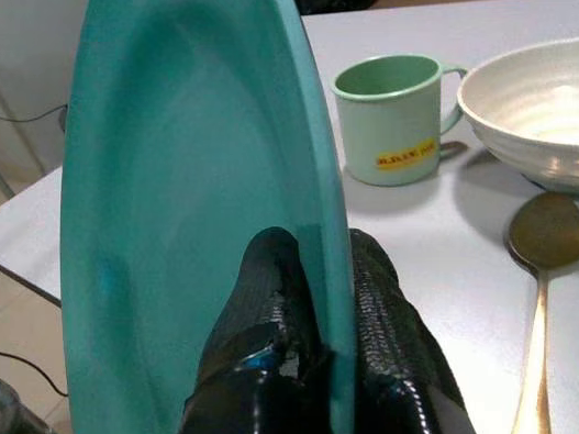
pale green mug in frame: Yes
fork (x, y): Can't see any fork
